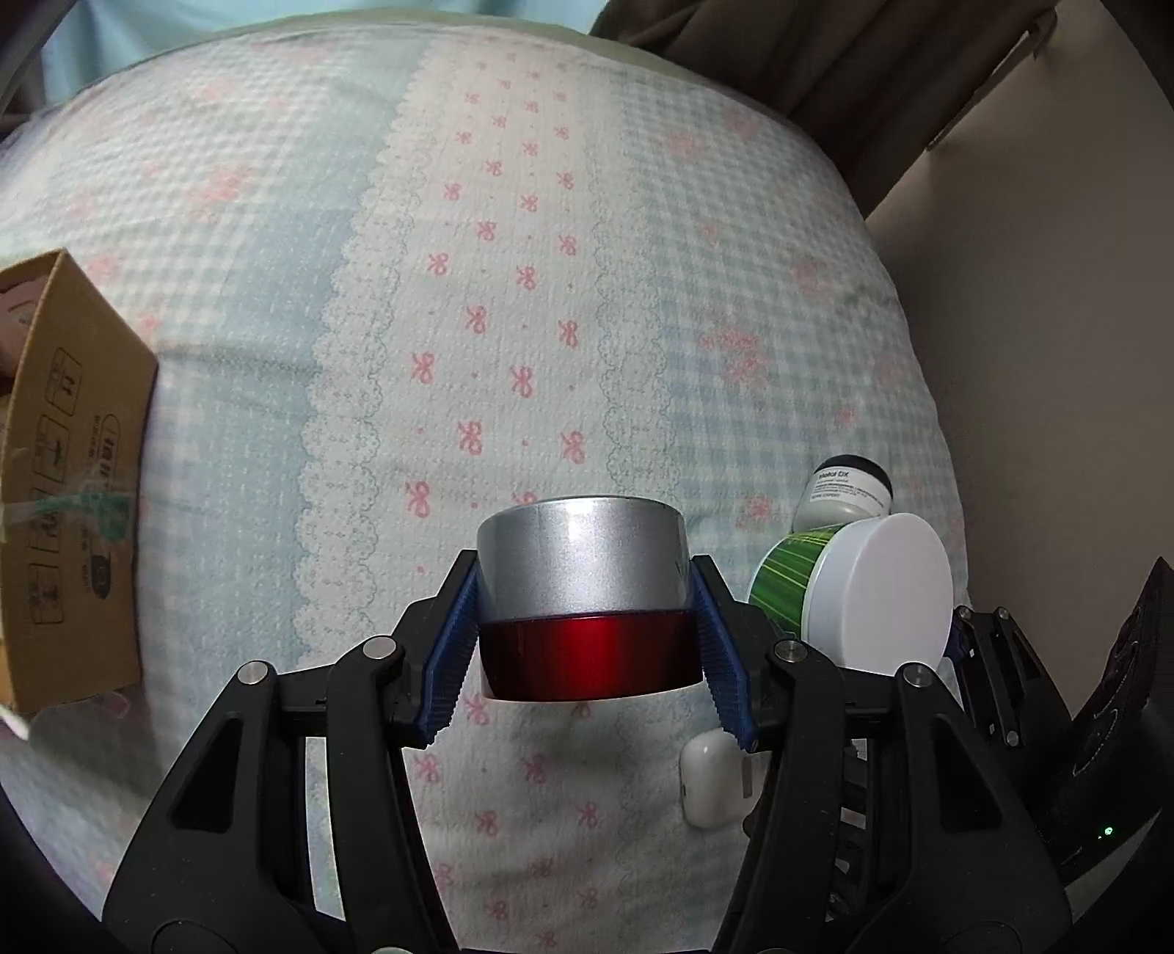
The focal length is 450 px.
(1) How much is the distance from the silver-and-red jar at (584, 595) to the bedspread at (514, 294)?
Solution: roughly 17.9 centimetres
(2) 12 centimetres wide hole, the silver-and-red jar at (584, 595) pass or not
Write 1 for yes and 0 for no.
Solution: 1
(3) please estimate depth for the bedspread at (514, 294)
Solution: roughly 22.2 centimetres
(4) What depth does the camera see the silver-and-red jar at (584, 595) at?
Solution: roughly 8.4 centimetres
